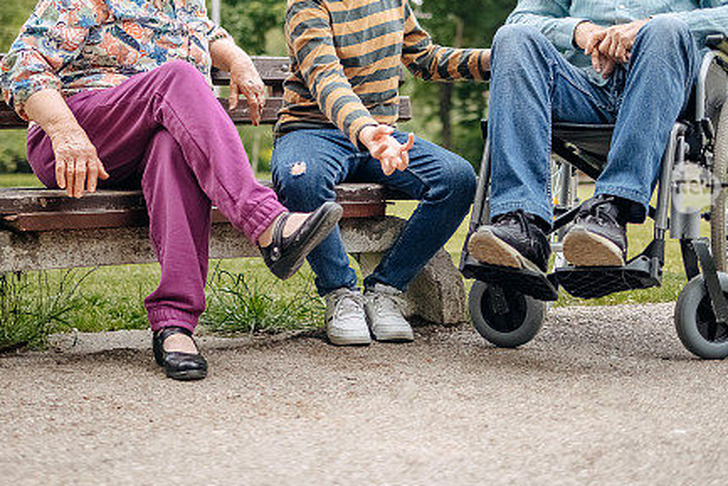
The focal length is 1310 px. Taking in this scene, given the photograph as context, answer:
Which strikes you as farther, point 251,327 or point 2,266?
point 251,327

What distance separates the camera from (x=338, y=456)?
3.12 meters

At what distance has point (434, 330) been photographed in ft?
16.5

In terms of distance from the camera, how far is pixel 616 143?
13.2 ft

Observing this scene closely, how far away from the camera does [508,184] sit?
13.2 ft

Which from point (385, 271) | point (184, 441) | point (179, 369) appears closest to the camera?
point (184, 441)

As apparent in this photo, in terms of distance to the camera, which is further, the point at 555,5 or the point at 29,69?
the point at 555,5

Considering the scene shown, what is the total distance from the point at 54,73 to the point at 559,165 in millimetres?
1925

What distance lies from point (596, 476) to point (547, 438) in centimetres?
35

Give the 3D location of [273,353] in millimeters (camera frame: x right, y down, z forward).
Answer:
(-310, 378, 4491)

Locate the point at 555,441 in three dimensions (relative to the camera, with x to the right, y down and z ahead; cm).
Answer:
(47, 48, 323)

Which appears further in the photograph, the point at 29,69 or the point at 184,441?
the point at 29,69

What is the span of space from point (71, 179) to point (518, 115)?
1388 millimetres

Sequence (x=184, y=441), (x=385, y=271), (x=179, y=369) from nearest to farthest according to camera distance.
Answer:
(x=184, y=441)
(x=179, y=369)
(x=385, y=271)

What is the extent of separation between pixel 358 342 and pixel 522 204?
0.89m

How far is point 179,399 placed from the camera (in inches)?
147

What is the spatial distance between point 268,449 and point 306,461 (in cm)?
14

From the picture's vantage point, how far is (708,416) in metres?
3.50

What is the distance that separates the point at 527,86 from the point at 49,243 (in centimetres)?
161

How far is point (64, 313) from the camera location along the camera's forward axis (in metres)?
5.09

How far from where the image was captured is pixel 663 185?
406 centimetres

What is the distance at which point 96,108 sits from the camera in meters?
4.17

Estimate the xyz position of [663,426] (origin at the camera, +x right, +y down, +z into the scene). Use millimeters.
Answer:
(767, 469, 3376)
